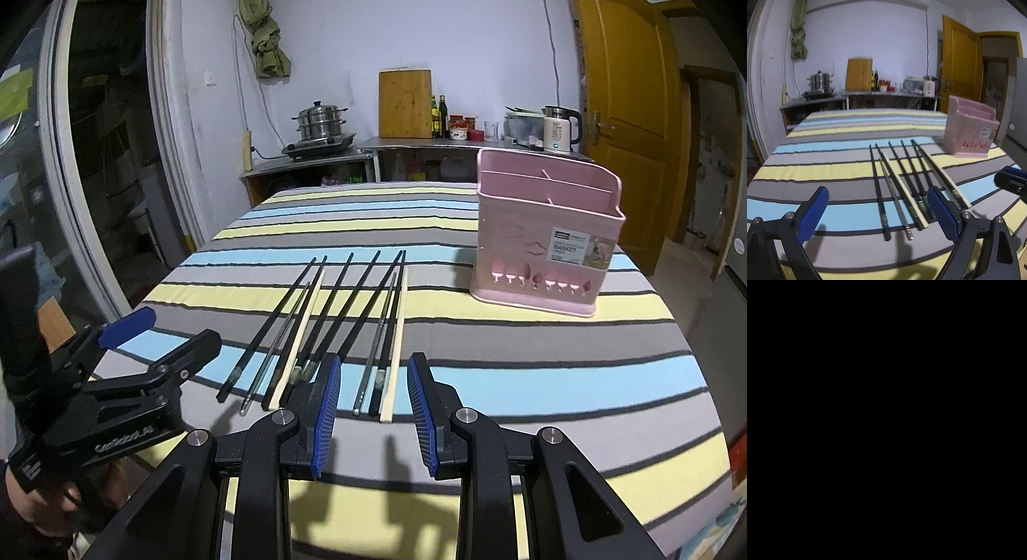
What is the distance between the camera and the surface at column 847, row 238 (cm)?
12.1 centimetres
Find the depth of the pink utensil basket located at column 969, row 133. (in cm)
28.2 centimetres
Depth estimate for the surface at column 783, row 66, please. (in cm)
96.3 centimetres
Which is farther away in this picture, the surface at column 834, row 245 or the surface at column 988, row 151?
the surface at column 988, row 151
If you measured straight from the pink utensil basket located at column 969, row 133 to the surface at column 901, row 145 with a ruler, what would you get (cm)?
18.0 centimetres
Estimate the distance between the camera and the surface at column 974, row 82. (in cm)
155.9 centimetres
